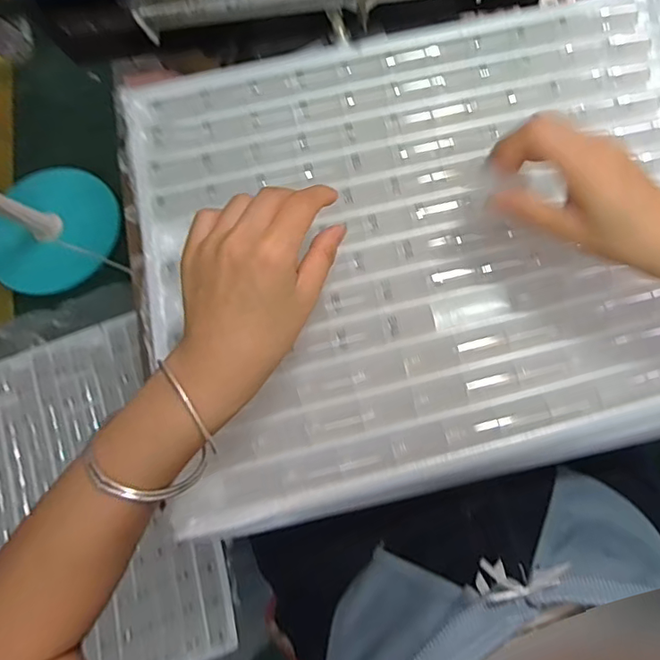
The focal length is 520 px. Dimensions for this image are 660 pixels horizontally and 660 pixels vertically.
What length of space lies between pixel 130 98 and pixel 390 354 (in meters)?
0.294

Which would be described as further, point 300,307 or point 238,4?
point 238,4

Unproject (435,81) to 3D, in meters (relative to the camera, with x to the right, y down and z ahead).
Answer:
(0.086, -0.203, 0.395)

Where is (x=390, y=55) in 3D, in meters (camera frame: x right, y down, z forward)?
(0.049, -0.225, 0.400)

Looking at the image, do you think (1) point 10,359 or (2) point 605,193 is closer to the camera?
(2) point 605,193

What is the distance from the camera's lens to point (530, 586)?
38.3cm

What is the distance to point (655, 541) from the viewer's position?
438 millimetres

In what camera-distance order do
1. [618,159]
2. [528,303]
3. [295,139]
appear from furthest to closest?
[295,139]
[528,303]
[618,159]

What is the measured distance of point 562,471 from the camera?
0.468 m

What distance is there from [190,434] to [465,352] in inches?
7.39

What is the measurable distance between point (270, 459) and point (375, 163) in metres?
0.227

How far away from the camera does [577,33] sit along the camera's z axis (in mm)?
375

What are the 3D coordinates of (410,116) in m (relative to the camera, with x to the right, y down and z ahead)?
(0.065, -0.172, 0.397)

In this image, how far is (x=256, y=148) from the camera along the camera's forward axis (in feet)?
1.356

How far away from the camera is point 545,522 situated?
0.425 m

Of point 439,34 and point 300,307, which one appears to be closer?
point 300,307

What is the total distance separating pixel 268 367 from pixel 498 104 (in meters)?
0.276

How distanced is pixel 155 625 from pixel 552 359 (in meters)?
0.634

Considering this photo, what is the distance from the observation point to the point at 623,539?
16.78 inches

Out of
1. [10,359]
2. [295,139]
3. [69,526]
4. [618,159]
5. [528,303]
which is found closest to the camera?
[618,159]

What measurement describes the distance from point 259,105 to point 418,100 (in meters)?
0.127

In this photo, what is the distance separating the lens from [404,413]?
37.7 centimetres

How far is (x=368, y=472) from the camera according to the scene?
0.377 meters
